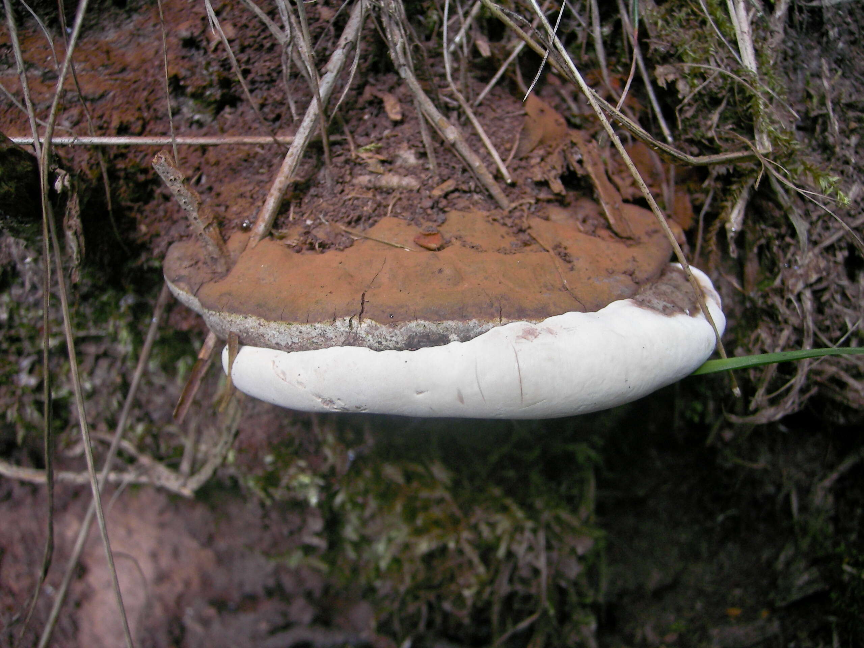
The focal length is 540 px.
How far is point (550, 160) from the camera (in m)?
0.18
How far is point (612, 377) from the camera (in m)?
0.14
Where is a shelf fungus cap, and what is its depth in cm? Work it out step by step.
Pixel: (467, 340)
Edge pixels: (182, 301), (722, 318)
Size in pixels = sqrt((722 - 182)**2 + (318 - 301)**2) = 540 px
True size ~ 14.4 cm
Distance = focal length * true size / size in pixels = 540 * 14.4 / 540 = 14.4 cm
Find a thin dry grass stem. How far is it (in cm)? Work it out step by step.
Pixel: (157, 140)
Edge pixels: (12, 140), (292, 140)
Size in pixels = 292 - 12 = 280 px
True size ~ 9.2 cm
Distance = focal length * true size / size in pixels = 540 * 9.2 / 280 = 17.7 cm
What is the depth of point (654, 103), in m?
0.20
